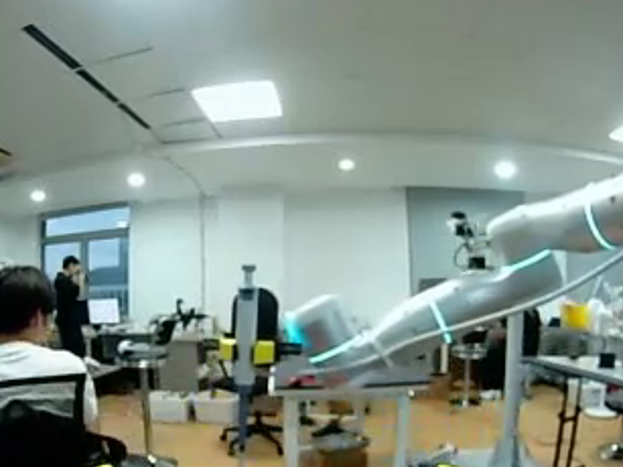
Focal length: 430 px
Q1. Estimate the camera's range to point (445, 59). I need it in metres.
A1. 2.67

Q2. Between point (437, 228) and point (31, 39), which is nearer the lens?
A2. point (31, 39)

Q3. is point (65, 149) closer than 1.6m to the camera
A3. no

